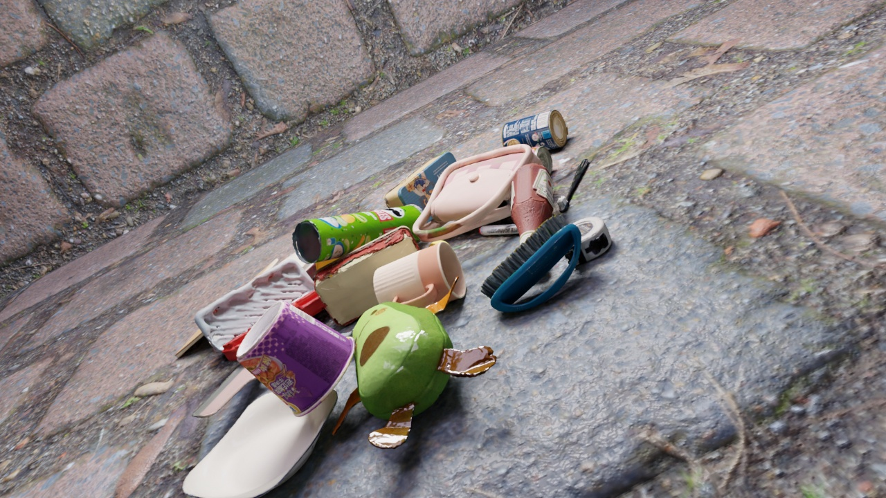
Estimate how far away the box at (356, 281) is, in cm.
97.0
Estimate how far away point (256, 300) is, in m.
0.969
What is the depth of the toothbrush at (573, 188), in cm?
104.1
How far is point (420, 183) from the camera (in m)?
1.196
